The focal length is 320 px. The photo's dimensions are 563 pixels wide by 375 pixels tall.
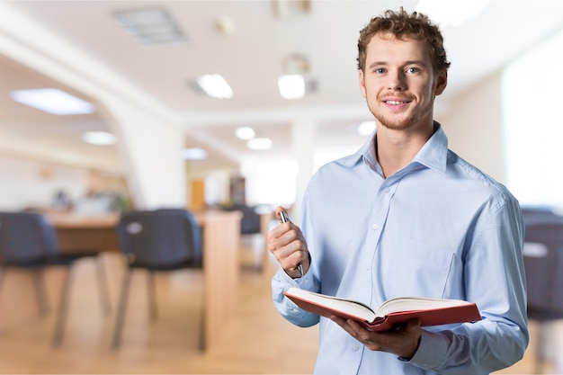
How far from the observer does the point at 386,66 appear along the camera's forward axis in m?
0.56

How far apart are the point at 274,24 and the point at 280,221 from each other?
1.19 metres

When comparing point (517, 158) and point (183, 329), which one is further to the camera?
point (183, 329)

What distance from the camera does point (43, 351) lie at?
1.72 metres

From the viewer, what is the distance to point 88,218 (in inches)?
91.9

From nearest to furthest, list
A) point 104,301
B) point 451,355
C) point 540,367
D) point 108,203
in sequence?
point 451,355 → point 540,367 → point 104,301 → point 108,203

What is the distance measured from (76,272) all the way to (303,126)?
3258mm

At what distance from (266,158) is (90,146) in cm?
837

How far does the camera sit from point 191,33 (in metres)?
2.01

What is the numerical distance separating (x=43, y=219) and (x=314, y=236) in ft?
6.44

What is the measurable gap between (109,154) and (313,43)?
9.88 meters

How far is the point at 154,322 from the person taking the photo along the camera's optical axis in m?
2.12

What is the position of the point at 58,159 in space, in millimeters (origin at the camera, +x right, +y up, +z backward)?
(-6196, 773, -8859)

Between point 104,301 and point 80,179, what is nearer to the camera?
point 104,301

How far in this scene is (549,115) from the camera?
77cm

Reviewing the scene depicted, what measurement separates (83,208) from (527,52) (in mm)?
3361

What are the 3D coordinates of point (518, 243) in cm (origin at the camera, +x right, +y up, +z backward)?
(41, -10, -55)

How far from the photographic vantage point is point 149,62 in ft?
8.42

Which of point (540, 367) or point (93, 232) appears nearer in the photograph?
point (540, 367)

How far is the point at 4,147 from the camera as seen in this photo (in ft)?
22.7

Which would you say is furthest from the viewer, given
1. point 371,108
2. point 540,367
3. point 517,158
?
point 540,367

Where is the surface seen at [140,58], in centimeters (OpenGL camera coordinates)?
(-115, 105, -261)

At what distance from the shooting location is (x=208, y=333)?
1.78 meters
